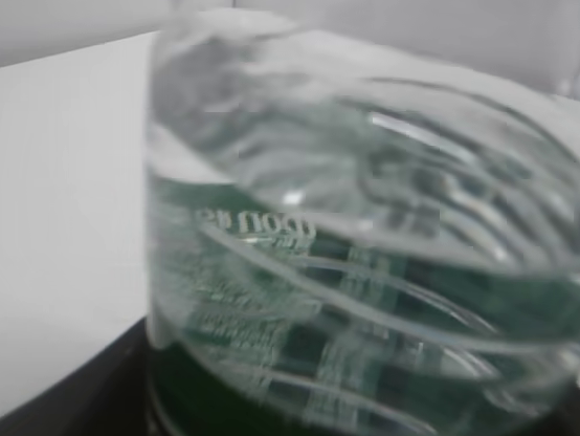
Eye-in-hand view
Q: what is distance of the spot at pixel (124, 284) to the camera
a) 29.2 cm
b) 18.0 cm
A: b
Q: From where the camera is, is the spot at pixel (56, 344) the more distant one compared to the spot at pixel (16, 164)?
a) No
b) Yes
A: a
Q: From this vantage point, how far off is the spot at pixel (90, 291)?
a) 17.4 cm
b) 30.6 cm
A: a
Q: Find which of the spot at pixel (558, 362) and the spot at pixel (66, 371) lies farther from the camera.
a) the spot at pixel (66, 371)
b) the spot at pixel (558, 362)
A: b
